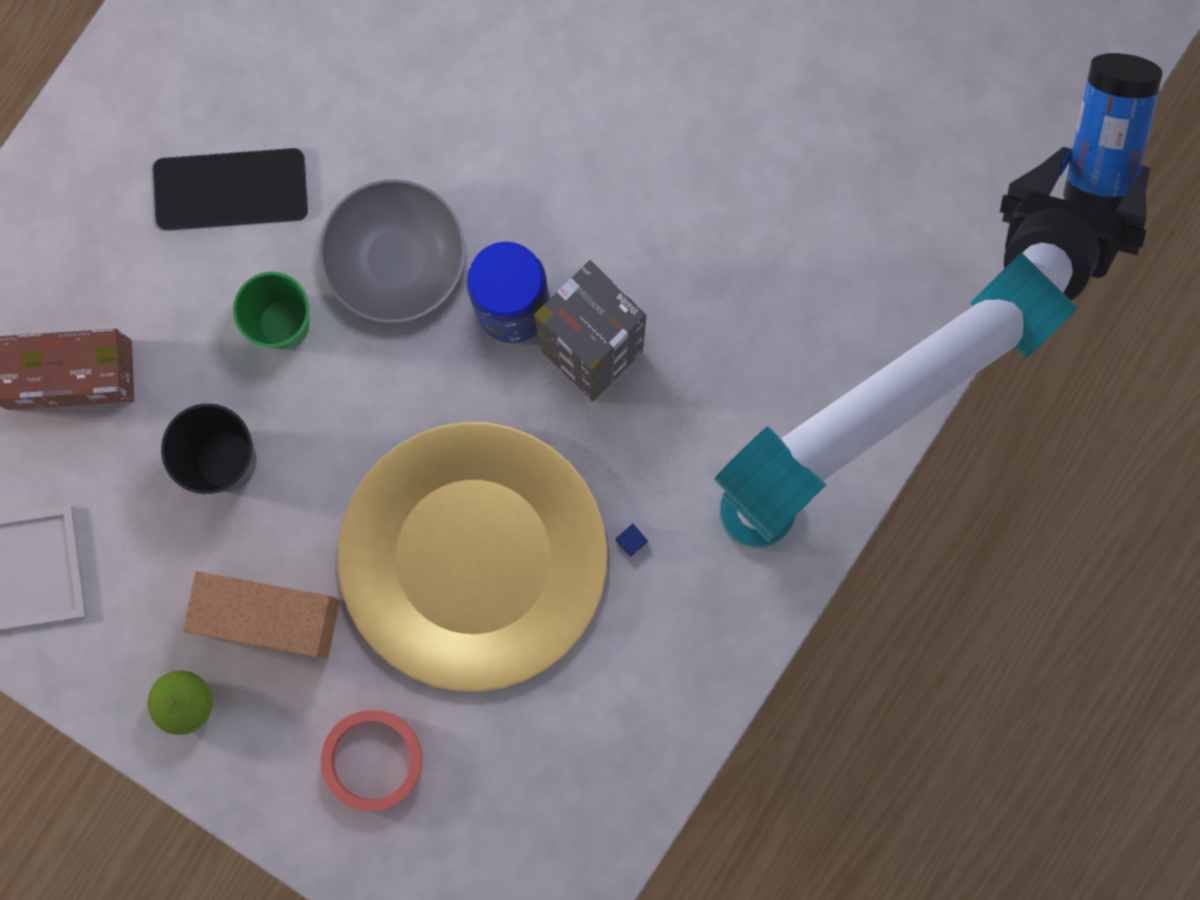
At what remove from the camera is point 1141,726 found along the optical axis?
9.890 feet

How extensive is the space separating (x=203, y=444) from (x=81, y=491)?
0.424 feet

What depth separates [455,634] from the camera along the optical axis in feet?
7.034

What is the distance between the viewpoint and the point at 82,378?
2.108m

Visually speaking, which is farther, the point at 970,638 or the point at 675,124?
the point at 970,638

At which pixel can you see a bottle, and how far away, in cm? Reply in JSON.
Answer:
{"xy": [1112, 129], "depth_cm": 186.2}

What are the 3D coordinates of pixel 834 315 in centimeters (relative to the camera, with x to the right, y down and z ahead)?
(23.4, -13.4, 218.3)

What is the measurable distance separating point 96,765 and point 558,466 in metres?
1.161

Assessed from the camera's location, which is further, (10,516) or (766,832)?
(766,832)

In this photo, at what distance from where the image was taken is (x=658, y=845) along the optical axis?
6.971 ft

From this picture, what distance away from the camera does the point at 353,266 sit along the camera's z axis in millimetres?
2183

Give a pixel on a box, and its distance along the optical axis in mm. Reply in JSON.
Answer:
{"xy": [66, 369], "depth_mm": 2109}

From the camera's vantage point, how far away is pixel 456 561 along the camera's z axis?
215.3cm

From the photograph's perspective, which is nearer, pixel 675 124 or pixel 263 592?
pixel 263 592

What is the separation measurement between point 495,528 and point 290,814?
0.342 meters

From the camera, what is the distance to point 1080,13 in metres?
2.217

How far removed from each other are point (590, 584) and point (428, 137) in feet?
1.573

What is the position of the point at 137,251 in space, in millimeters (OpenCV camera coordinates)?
(-463, -199, 2193)

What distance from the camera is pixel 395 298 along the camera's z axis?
2181 mm
